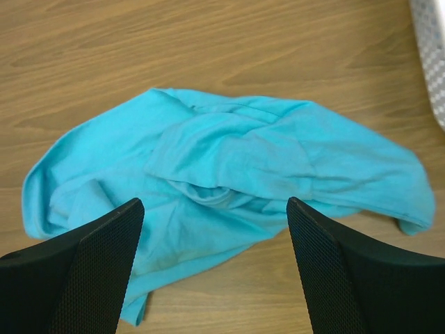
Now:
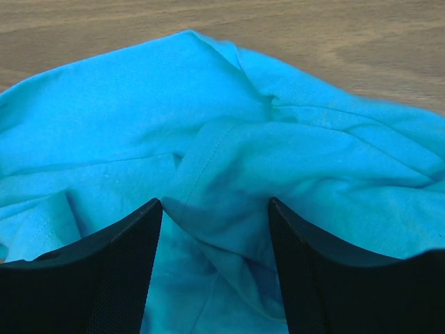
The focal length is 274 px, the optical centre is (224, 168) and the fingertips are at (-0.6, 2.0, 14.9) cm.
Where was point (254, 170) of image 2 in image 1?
[188, 141]
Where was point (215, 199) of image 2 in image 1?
[173, 159]
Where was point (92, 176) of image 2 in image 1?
[110, 171]
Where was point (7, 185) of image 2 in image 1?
[63, 187]
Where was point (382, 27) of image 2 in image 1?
[239, 68]
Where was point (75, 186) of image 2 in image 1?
[102, 177]
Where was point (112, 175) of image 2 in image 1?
[121, 168]
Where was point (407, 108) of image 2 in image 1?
[253, 97]
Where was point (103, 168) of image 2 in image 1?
[116, 166]
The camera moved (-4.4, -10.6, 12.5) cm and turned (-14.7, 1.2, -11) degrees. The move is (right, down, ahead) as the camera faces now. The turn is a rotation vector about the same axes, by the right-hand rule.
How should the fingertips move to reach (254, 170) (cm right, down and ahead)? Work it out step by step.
Same point in image 1: (188, 141)
Lens distortion: small
Corrected for the turn = (188, 141) rotated by (14.7, -1.2, 11) degrees = (193, 59)
Parallax in y = 59 - 170 = -111 px
Pixels from centre = 59 - 168 = -109 px
Depth = (focal length * move down - pixels from centre * move ahead) / parallax = (274 * (-10.6) - (-109) * 12.5) / (-111) = (-2904.4 - (-1362.5)) / (-111) = -1541.9 / (-111) = 13.9 cm
Right of the camera = (x - centre x) * depth / focal length = (254 - 224) * 13.9 / 274 = 1.5 cm
Down from the camera = (y - centre y) * depth / focal length = (170 - 168) * 13.9 / 274 = 0.1 cm
Offset = (right, down, depth) - fingertips = (1.5, 0.1, 13.9) - (-0.6, 2.0, 14.9) = (2.1, -1.9, -1.0) cm
Would the fingertips close on that exact spot? no
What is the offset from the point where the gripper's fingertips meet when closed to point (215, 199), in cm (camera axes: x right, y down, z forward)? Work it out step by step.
Same point in image 1: (173, 159)
Lens distortion: small
Corrected for the turn = (173, 159) rotated by (14.7, -1.2, 11) degrees = (174, 76)
Parallax in y = 76 - 199 = -123 px
Pixels from centre = 76 - 168 = -92 px
Depth = (focal length * move down - pixels from centre * move ahead) / parallax = (274 * (-10.6) - (-92) * 12.5) / (-123) = (-2904.4 - (-1150)) / (-123) = -1754.4 / (-123) = 14.3 cm
Right of the camera = (x - centre x) * depth / focal length = (215 - 224) * 14.3 / 274 = -0.5 cm
Down from the camera = (y - centre y) * depth / focal length = (199 - 168) * 14.3 / 274 = 1.6 cm
Offset = (right, down, depth) - fingertips = (-0.5, 1.6, 14.3) - (-0.6, 2.0, 14.9) = (0.1, -0.4, -0.6) cm
Would the fingertips close on that exact spot? yes
